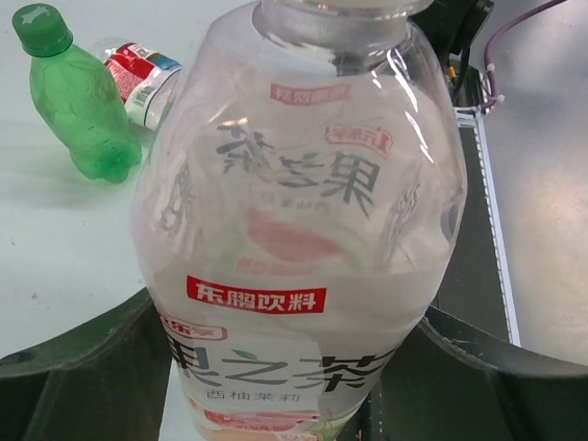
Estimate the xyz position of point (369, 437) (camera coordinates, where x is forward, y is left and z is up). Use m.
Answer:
(0.301, -0.057, -0.163)

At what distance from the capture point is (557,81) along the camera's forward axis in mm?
491

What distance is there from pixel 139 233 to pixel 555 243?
0.41 meters

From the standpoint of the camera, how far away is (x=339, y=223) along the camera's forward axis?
8.2cm

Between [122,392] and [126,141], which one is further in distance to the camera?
[126,141]

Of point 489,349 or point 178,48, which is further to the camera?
point 178,48

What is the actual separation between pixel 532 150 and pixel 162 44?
0.43 metres

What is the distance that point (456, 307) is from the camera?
349 millimetres

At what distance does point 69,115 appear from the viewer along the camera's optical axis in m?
0.30

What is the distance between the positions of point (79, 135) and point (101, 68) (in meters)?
0.05

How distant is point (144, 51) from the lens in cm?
40.5

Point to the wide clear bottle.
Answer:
[299,240]

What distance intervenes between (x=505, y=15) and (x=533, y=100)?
0.15 m

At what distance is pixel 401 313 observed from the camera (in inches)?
3.41

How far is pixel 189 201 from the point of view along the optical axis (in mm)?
80

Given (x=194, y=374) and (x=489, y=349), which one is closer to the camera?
(x=489, y=349)

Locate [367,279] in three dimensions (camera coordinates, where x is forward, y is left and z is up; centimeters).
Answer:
(7.9, -1.4, -1.2)

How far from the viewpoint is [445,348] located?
3.26 inches
